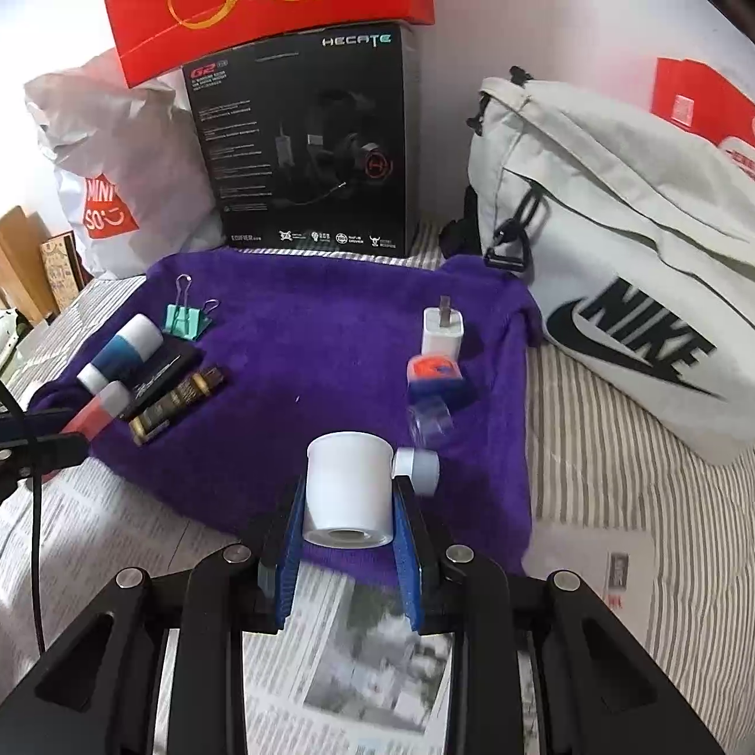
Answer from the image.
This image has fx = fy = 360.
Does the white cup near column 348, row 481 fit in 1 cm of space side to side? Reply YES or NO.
NO.
